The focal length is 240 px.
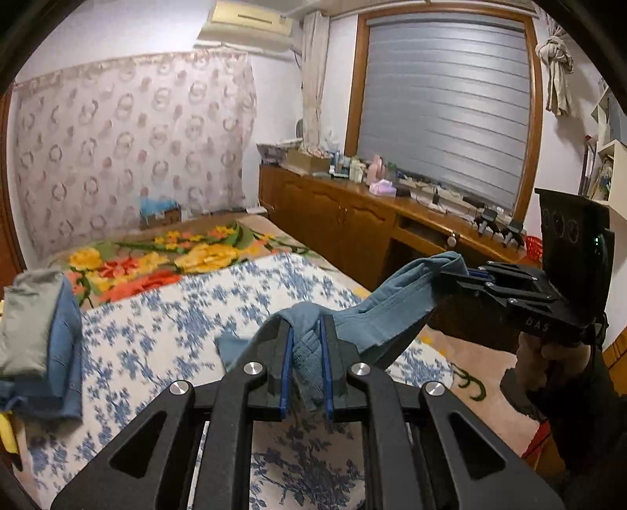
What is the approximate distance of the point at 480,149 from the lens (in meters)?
1.11

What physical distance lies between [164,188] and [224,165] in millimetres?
564

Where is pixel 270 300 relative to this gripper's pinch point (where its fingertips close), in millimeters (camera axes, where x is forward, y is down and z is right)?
(314, 31, -66)

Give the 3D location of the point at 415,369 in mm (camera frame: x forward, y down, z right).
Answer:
(325, 162, 169)

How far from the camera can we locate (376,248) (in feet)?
4.82

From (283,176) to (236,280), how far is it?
1.68m

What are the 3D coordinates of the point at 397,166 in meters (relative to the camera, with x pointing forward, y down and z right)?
(1.627, -0.737, 0.679)

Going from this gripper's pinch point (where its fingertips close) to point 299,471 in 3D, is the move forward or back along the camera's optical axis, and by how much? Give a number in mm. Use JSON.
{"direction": "forward", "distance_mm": 60}

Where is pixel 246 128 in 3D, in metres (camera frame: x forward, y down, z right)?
(1.894, -1.218, -0.538)

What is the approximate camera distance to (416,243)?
1253 millimetres

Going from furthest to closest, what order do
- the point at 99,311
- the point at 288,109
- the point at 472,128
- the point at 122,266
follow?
the point at 288,109
the point at 472,128
the point at 122,266
the point at 99,311

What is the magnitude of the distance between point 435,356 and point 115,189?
2131 millimetres

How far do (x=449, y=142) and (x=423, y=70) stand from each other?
0.60 m

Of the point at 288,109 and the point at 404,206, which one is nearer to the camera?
the point at 404,206

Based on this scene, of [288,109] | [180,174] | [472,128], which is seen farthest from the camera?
[288,109]

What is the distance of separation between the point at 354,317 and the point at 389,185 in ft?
4.97

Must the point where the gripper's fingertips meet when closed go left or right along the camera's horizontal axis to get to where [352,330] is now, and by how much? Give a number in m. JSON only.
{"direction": "right", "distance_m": 0.026}

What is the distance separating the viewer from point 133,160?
1.40 metres

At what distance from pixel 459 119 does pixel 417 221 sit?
0.82m

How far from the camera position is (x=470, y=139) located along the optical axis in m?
1.15

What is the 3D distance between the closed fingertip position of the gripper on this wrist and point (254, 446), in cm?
19.7

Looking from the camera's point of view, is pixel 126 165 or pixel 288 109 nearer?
pixel 126 165

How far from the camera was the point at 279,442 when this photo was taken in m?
0.22

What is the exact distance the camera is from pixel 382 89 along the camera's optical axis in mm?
1491

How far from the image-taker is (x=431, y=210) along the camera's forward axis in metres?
1.34

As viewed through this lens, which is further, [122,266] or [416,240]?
[416,240]

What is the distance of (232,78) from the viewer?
5.158ft
